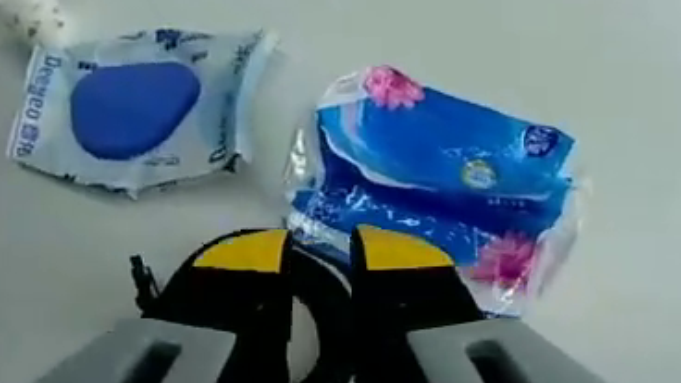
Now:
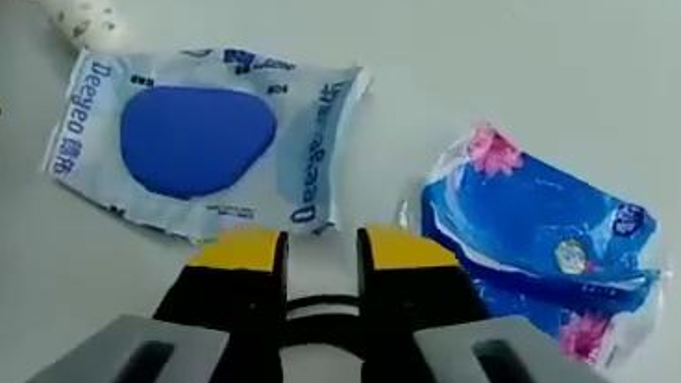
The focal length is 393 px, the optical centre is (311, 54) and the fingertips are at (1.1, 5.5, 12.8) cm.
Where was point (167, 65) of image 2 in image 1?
[107, 50]
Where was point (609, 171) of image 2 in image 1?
[519, 98]
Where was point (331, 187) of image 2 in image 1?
[239, 126]
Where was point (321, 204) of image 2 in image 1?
[231, 143]
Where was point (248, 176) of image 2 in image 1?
[177, 132]
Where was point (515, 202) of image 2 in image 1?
[416, 129]
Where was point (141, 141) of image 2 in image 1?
[88, 117]
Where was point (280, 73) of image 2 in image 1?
[201, 43]
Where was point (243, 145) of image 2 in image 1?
[172, 106]
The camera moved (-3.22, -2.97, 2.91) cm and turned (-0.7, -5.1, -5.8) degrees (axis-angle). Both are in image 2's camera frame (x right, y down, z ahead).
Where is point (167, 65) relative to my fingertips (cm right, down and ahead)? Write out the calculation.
In image 1: (107, 50)
Lens distortion: too large to triangulate
Estimated depth ≈ 26.4 cm
Right of the camera ≈ -10.2 cm
Down from the camera ≈ 0.8 cm
Offset = (right, down, depth) - fingertips = (-10.2, 0.8, 26.4) - (1.1, 5.5, 12.8) = (-11.3, -4.7, 13.6) cm
Between the fingers? no
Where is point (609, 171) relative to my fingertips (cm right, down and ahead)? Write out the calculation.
In image 1: (519, 98)
Lens distortion: too large to triangulate
Estimated depth ≈ 16.8 cm
Right of the camera ≈ 16.9 cm
Down from the camera ≈ 6.6 cm
Offset = (right, down, depth) - fingertips = (16.9, 6.6, 16.8) - (1.1, 5.5, 12.8) = (15.8, 1.1, 4.0) cm
Between the fingers? no
